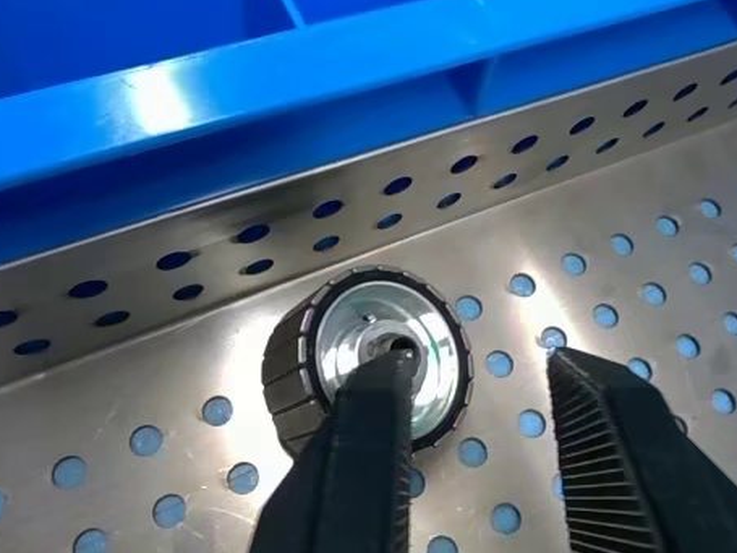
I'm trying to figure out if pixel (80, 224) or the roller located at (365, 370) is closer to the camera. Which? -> The roller located at (365, 370)
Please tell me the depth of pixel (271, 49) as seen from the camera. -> 4.4in
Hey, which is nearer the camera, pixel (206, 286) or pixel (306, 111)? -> Pixel (306, 111)
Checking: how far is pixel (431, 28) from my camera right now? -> 4.6in
